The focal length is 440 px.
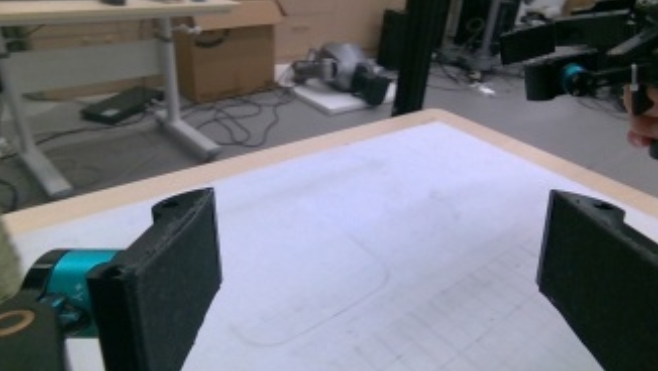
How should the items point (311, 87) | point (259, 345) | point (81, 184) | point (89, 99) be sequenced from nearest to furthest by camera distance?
point (259, 345) < point (81, 184) < point (89, 99) < point (311, 87)

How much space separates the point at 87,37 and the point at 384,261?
8.041ft

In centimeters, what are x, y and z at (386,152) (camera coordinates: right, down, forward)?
(7.8, -4.5, 59.7)

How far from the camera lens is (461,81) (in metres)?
3.486

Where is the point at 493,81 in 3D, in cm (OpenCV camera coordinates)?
(134.3, -84.9, 356.0)

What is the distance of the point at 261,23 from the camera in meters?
2.476

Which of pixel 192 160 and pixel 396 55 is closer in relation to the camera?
pixel 192 160

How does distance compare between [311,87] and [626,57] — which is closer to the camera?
[626,57]

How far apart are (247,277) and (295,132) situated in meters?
1.936

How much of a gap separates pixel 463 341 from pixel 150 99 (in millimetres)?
2336

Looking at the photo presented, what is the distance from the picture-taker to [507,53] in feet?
1.097

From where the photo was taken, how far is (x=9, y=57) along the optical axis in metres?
1.536

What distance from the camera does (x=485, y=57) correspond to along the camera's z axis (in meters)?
3.564

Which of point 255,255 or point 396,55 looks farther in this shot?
point 396,55

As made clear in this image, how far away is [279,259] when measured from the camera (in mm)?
388

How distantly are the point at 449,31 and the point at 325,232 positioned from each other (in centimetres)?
373.8

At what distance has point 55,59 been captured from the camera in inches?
64.79

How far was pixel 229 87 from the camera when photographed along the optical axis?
256.4 cm

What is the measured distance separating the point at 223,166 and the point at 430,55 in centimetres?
119.5

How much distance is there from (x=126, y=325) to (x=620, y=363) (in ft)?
0.272

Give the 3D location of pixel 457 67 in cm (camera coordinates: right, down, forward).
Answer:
(108.3, -99.8, 369.6)

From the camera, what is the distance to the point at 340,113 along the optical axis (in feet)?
8.268

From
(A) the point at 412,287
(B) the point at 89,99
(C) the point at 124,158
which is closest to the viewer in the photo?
(A) the point at 412,287
